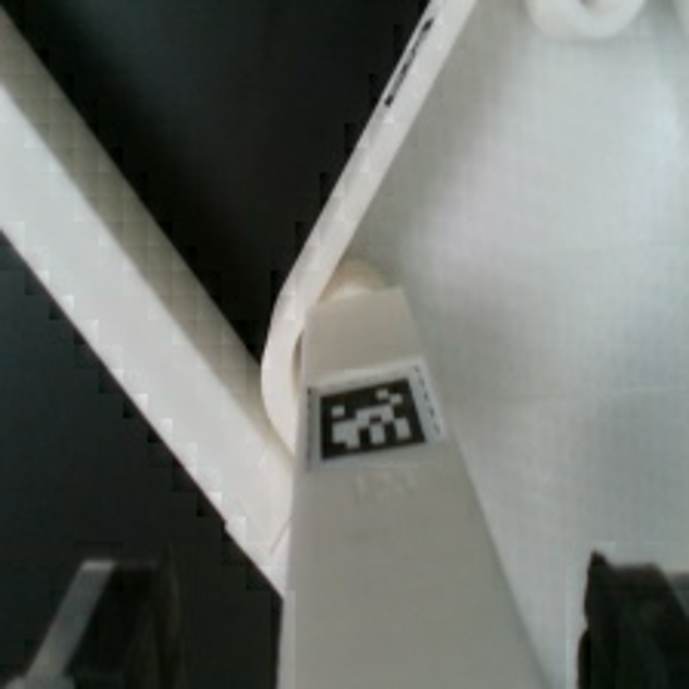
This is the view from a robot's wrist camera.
Question: Could you tell me how far apart the point at [238, 219] and the point at [604, 349] really are, in inches? Answer in JSON.
Answer: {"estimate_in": 5.5}

Question: Could you tell me how far apart the point at [524, 124] and the point at [112, 152] really are, in inches? Answer in JSON.
Answer: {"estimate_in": 5.6}

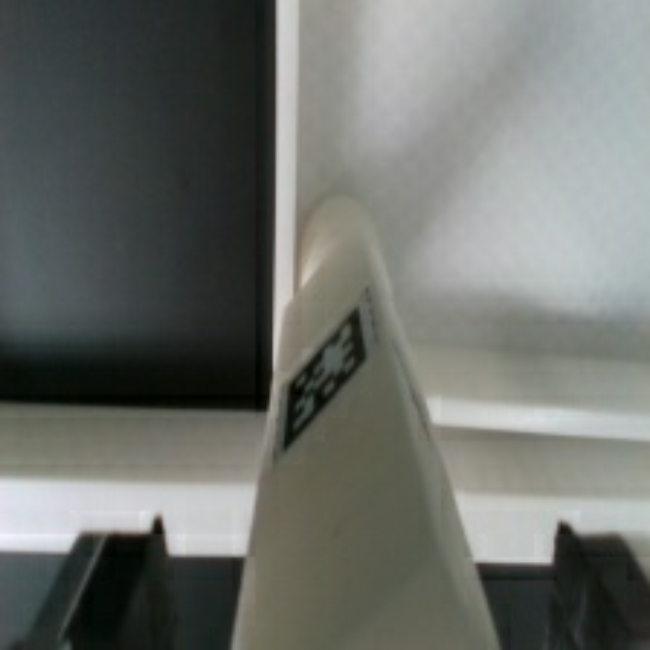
Question: Could you tell me how far apart the point at [430, 311] and the point at [564, 340] really are, in inches? Answer in JSON.
Answer: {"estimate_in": 2.4}

Question: Could you tell me how far apart the point at [561, 393] and the point at [314, 384] really are, in inches? Answer in JSON.
Answer: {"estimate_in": 5.6}

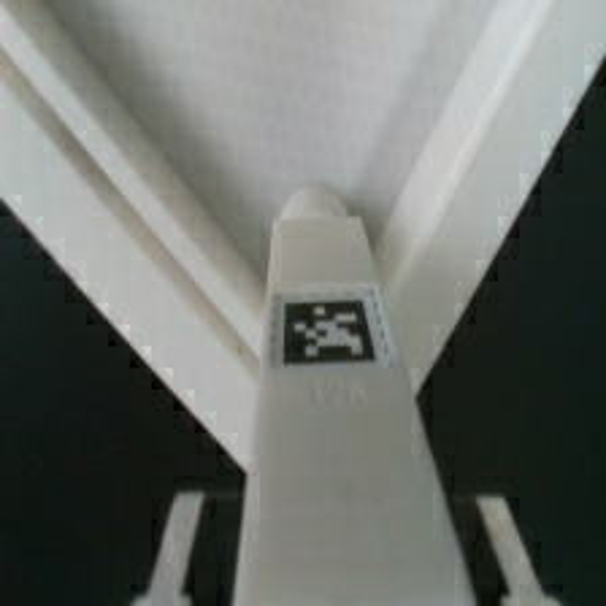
Question: Could you tell me how far apart the point at [196, 334] and the point at [555, 385] really are, in inches? Answer in JSON.
Answer: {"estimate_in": 6.5}

Question: Could you tell me how far apart the point at [488, 312] and the point at [125, 491] really are, in inches? Answer in JSON.
Answer: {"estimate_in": 6.9}

